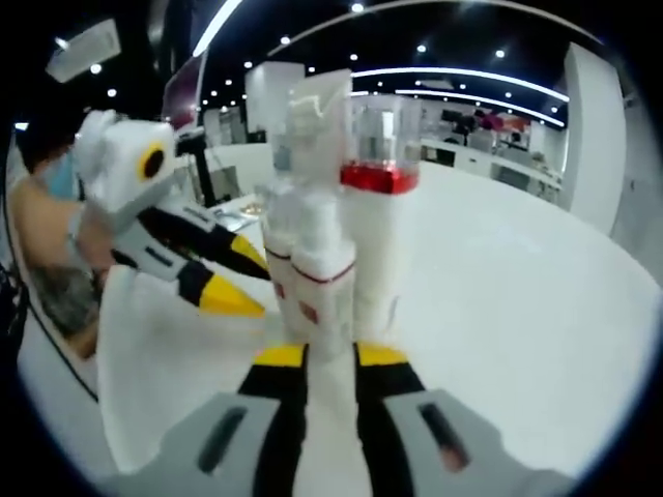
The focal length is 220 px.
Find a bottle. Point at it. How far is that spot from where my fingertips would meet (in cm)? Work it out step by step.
Where the fingertips would meet: at (349, 335), depth: about 12.8 cm
Bottle: at (323, 254), depth: about 9.9 cm
Ahead = object depth - fingertip depth = 9.9 - 12.8 = -2.9 cm
Right of the fingertips: about -1.5 cm
Down from the fingertips: about -5.2 cm
Distance = sqrt(ahead^2 + right^2 + down^2) = sqrt((-2.9)^2 + (-1.5)^2 + (-5.2)^2) = 6.1 cm
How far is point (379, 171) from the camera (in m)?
0.10
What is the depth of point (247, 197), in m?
0.48
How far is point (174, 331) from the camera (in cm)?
16.0
